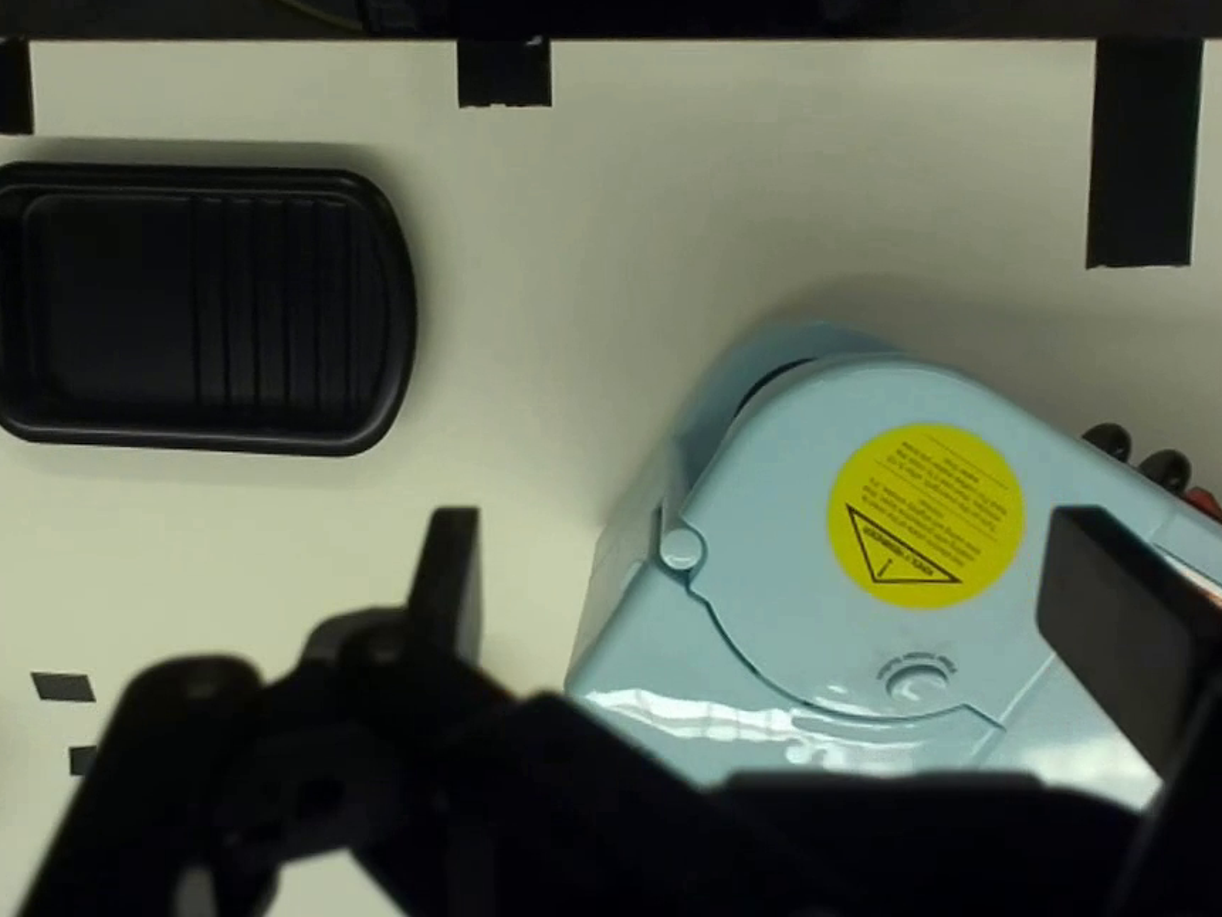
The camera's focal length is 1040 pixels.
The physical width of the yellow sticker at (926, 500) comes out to 6.6 centimetres.
